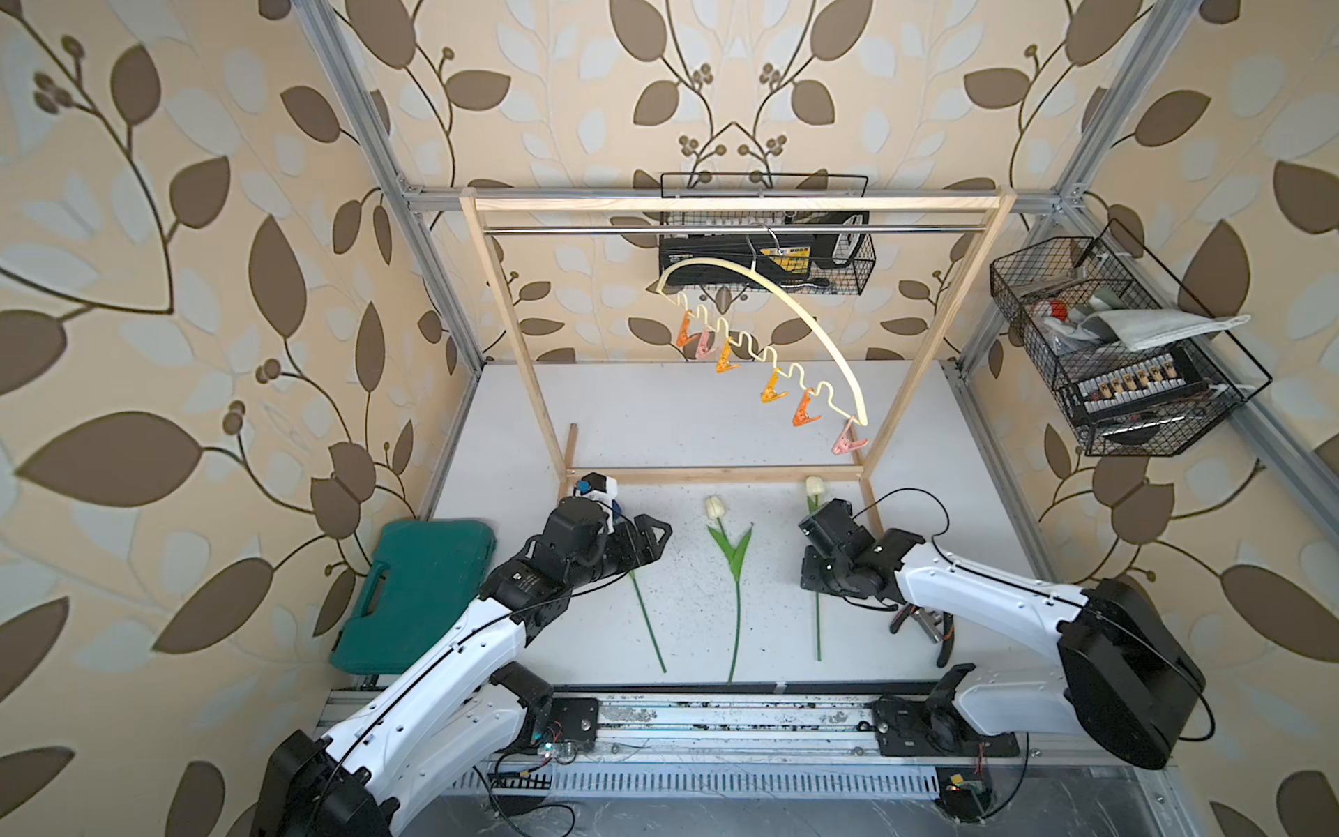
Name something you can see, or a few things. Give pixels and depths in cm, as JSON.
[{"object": "connector box in basket", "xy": [1098, 394], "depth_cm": 70.9}]
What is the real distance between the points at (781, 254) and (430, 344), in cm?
75.1
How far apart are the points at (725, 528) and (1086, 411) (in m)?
0.583
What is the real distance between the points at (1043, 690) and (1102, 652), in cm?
12.7
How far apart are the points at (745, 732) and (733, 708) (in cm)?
3.5
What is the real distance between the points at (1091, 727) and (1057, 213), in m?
0.855
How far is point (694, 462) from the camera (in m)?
1.061
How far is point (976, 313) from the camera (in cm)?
114.6
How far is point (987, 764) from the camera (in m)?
0.724
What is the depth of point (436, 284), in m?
1.067
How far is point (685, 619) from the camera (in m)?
0.861
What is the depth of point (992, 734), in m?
0.613
